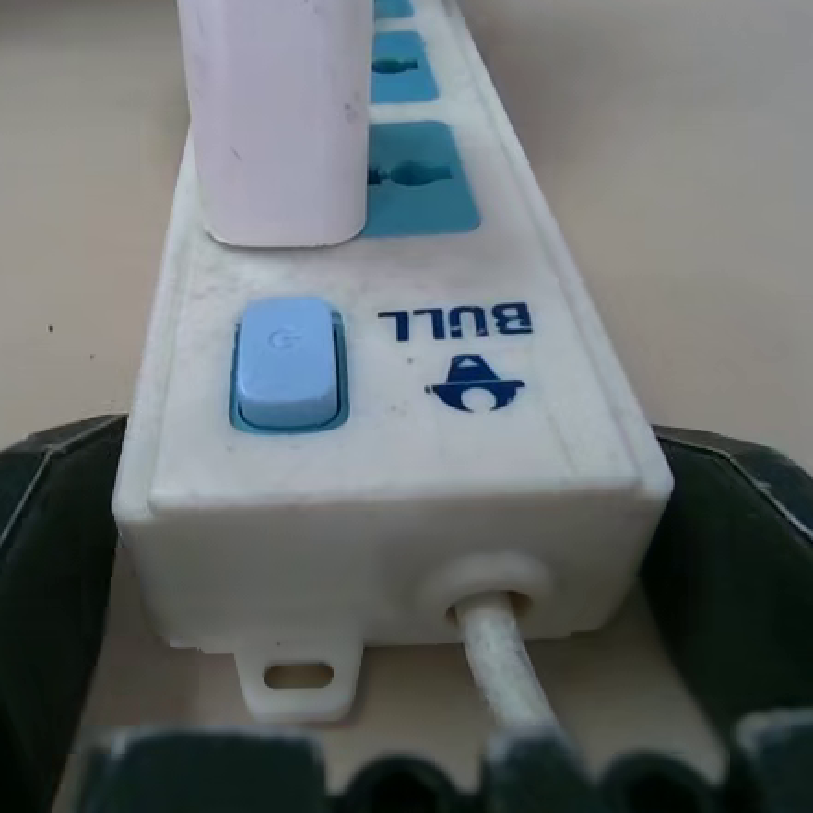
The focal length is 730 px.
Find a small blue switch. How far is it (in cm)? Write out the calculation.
Location: (286, 343)
Endpoints: (236, 363), (338, 363)
Size in pixels = 338 - 236 = 102 px
Actual size ≈ 1.1 cm
Depth = focal length * actual size / size in pixels = 730 * 1.1 / 102 = 7.9 cm
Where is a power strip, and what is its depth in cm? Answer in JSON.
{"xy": [388, 426], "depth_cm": 7.7}
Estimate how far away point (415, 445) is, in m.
0.075
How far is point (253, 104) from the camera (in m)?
0.090
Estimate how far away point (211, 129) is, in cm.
9.3
